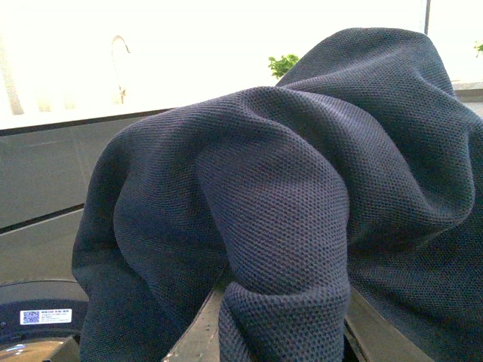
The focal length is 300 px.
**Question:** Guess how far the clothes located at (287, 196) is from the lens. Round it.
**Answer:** Approx. 6 cm.

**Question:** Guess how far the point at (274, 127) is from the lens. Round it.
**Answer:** Approx. 7 cm.

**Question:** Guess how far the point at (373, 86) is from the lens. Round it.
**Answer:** Approx. 8 cm.

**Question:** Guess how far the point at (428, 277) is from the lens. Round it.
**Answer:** Approx. 9 cm.

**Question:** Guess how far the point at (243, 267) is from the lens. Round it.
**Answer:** Approx. 6 cm.

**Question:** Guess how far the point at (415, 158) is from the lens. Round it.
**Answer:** Approx. 8 cm.

